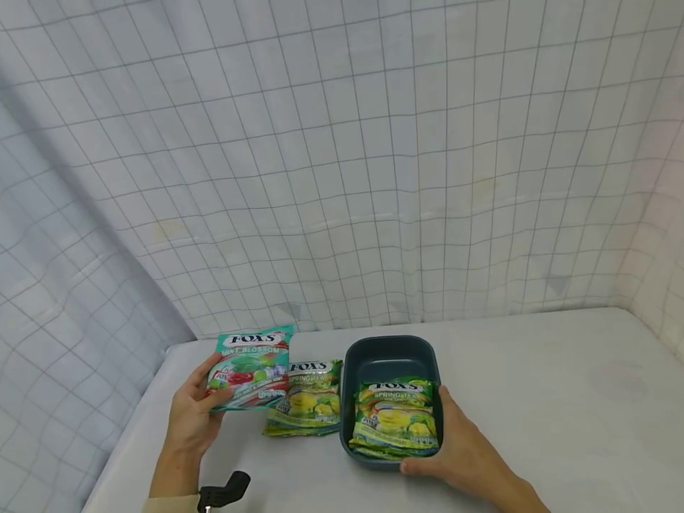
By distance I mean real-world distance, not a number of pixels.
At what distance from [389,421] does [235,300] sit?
16.24 inches

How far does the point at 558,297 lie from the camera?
717 millimetres

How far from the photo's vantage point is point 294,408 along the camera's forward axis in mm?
617

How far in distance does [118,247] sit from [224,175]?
29.9cm

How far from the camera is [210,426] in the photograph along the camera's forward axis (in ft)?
1.619

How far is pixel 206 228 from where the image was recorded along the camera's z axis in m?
0.640

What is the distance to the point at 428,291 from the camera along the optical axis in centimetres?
71.3

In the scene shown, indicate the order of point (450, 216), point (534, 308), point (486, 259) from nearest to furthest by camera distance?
point (450, 216)
point (486, 259)
point (534, 308)

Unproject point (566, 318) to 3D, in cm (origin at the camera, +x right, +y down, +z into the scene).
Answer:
(47.4, 14.4, 71.0)

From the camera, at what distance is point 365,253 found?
26.27 inches

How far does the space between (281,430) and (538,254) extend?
602 millimetres

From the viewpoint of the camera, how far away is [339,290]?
721mm

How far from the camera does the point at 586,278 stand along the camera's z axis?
0.689 metres

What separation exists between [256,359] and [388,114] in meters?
0.469

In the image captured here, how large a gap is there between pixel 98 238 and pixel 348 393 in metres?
0.562

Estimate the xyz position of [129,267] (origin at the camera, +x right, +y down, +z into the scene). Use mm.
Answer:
(-433, 26, 704)

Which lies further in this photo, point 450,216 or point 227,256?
point 227,256

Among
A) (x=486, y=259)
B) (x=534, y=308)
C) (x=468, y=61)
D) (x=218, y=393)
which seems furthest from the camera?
(x=534, y=308)

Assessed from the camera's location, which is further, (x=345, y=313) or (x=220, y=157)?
(x=345, y=313)

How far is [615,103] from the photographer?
1.609ft

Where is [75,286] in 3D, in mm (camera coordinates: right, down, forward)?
(-461, 58, 601)

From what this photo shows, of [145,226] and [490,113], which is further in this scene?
[145,226]

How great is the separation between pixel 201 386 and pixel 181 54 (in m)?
0.532
